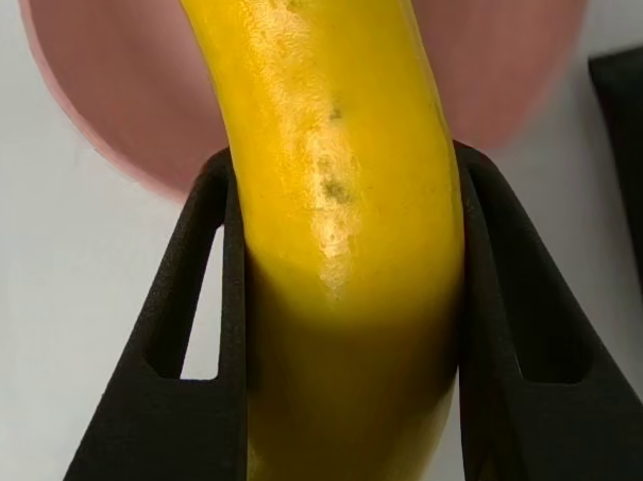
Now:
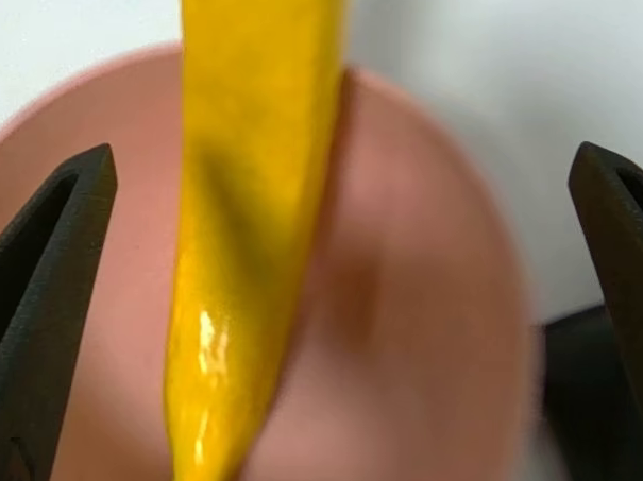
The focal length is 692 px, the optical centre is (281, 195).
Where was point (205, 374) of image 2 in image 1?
[322, 71]
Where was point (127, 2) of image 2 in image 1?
out of view
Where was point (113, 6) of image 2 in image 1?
out of view
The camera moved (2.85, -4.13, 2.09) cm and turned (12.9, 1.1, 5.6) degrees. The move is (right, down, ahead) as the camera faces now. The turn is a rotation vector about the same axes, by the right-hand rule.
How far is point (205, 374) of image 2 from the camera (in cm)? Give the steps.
In image 1: (322, 71)
Lens distortion: small
Without the rotation = (322, 71) rotated by (-12.9, -1.1, -5.6) degrees = (304, 225)
Shift in y = 225 − 374 = -149 px
Pixels from centre = 225 − 195 = 30 px
Depth = (focal length × move down − pixels from centre × move ahead) / shift = (692 × (-4.13) − 30 × 2.09) / (-149) = (-2857.96 − 62.7) / (-149) = -2920.66 / (-149) = 19.6 cm
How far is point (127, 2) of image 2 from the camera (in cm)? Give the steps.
In image 1: out of view, so can't triangulate
Depth ≈ 29.6 cm
